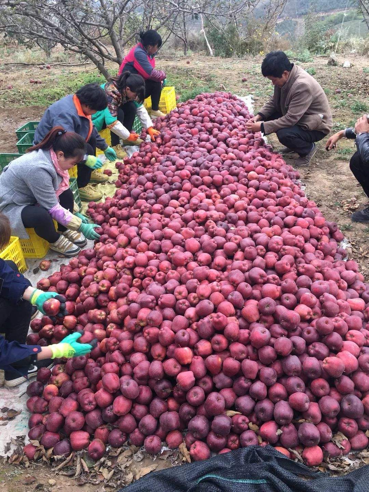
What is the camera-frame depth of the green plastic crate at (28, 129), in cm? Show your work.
Opposite edges: (15, 133), (39, 122)
True span parallel to the image plane ≈ 42.5 cm
Span in pixels = √((39 - 15)² + (133 - 122)²) = 26 px
Focal length ≈ 360 px
Distance from the camera = focal length × true span / span in pixels = 360 × 42.5 / 26 = 588.5 cm
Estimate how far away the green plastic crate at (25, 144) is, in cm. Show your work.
Opposite edges: (17, 150), (34, 133)
True span parallel to the image plane ≈ 34.6 cm
Span in pixels = √((34 - 17)² + (150 - 133)²) = 24 px
Distance from the camera = focal length × true span / span in pixels = 360 × 34.6 / 24 = 519.0 cm
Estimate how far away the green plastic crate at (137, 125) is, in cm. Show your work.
Opposite edges: (136, 115), (139, 134)
True span parallel to the image plane ≈ 39.2 cm
Span in pixels = √((139 - 136)² + (134 - 115)²) = 19 px
Distance from the camera = focal length × true span / span in pixels = 360 × 39.2 / 19 = 742.7 cm
